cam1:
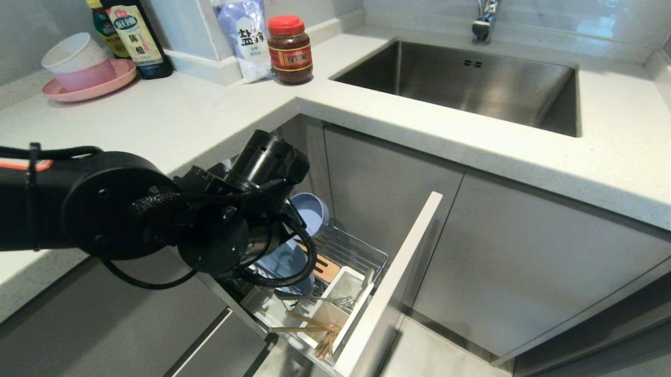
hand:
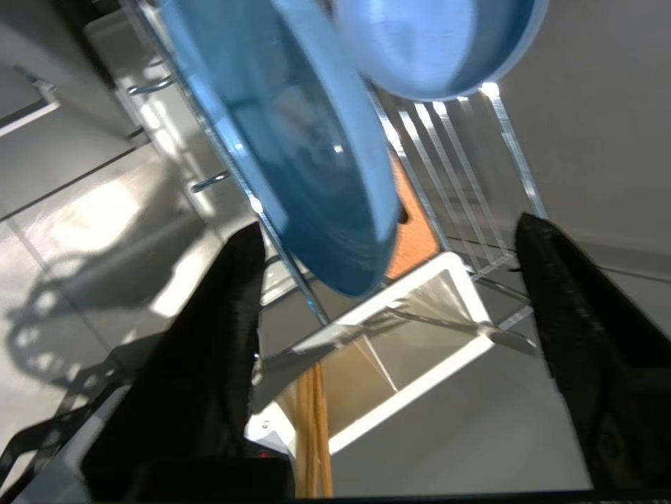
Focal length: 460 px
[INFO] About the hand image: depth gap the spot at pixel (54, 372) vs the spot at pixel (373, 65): 48.9 centimetres
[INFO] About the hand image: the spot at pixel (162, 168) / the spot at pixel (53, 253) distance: 22.4 centimetres
